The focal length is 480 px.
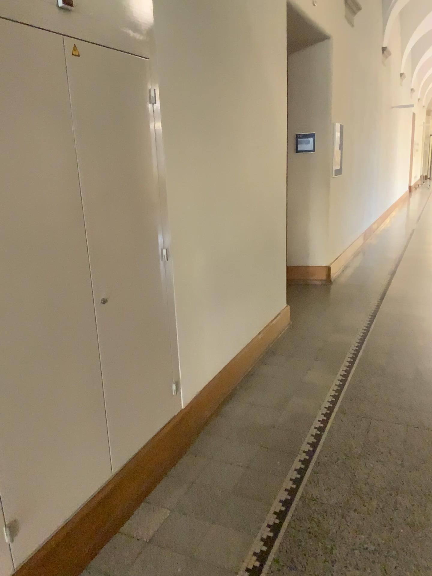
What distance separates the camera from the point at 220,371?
3.05 m

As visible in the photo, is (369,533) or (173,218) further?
(173,218)

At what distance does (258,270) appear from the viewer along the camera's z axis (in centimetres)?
352

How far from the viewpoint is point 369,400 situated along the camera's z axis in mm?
3000

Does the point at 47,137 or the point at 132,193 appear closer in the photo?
the point at 47,137

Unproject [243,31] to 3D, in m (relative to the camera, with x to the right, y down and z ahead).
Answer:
(0.18, -1.57, 3.00)

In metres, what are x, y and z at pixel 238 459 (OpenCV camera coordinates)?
(0.12, 0.91, 2.46)

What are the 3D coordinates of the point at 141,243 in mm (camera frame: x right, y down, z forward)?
(-327, -172, 2129)

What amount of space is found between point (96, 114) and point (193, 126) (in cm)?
82

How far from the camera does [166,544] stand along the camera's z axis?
1.94 metres

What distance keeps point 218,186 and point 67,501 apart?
1.84 meters

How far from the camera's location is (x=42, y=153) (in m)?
1.55

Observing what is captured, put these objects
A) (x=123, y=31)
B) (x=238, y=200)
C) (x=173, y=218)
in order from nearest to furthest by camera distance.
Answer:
(x=123, y=31) < (x=173, y=218) < (x=238, y=200)

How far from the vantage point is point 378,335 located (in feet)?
13.3

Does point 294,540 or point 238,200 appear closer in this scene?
point 294,540

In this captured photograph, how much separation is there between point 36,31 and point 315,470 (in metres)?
2.20

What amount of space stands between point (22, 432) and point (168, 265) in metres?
1.07

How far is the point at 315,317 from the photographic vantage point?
453 cm

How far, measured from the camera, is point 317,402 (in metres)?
3.00

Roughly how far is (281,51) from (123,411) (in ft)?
8.83

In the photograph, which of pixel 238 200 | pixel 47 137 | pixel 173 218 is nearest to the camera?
pixel 47 137

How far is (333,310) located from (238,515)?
293 centimetres

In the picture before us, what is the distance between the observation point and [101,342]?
1914 mm
